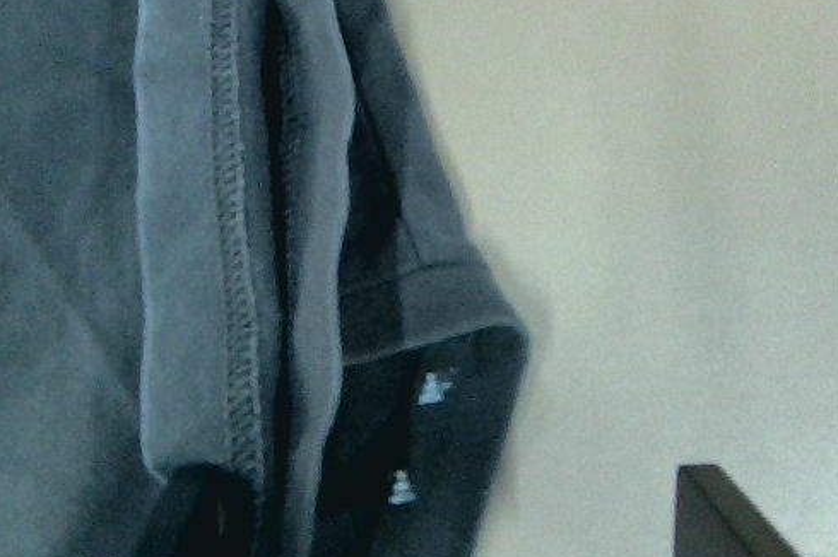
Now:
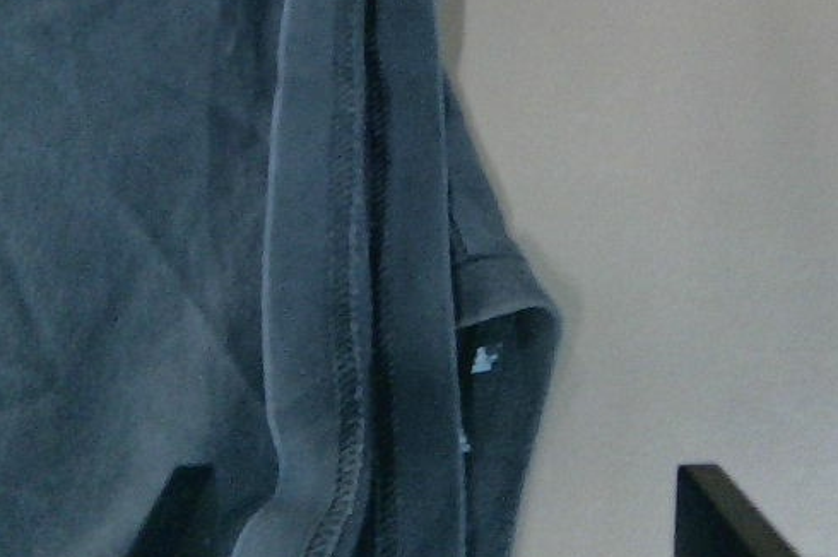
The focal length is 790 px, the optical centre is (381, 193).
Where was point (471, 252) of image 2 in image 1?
[425, 258]
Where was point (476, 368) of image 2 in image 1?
[425, 397]
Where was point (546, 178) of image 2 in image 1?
[516, 179]
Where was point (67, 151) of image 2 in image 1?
out of view
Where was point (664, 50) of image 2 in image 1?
[652, 38]
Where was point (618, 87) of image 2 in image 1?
[600, 78]
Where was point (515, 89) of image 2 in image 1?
[482, 74]
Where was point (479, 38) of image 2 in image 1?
[442, 14]
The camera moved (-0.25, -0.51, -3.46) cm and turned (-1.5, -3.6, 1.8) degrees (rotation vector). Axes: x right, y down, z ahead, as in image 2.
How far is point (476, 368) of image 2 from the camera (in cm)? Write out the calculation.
Same point in image 1: (425, 397)
Lens distortion: small
With the camera's turn undone = (425, 397) rotated by (1.5, 3.6, -1.8) degrees = (481, 374)
Disparity in y = 374 - 368 = 6 px, too small to triangulate
Depth ≈ 19.4 cm
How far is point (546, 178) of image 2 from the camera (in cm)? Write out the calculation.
Same point in image 1: (516, 179)
Lens distortion: small
With the camera's turn undone = (516, 179) rotated by (1.5, 3.6, -1.8) degrees = (567, 153)
Disparity in y = 153 - 178 = -25 px
Pixels from centre = 153 - 193 = -40 px
Depth = (focal length × move down - pixels from centre × move ahead) / disparity = (790 × (-0.51) - (-40) × (-3.46)) / (-25) = (-402.9 - 138.4) / (-25) = -541.3 / (-25) = 21.7 cm
